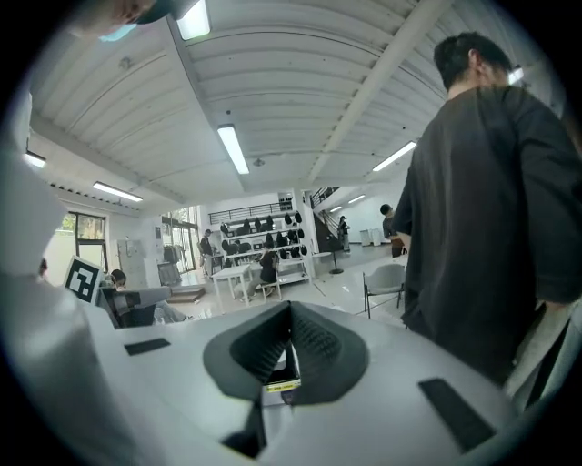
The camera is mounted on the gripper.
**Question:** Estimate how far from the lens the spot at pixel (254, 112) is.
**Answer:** 152.4 cm

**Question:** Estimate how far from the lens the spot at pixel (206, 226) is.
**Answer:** 501.4 cm

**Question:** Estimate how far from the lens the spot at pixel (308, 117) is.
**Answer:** 177.3 cm

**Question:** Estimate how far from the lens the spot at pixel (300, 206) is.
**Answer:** 407.1 cm

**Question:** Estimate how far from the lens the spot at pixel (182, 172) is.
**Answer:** 240.8 cm

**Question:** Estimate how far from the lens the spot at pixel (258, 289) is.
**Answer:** 330.9 cm

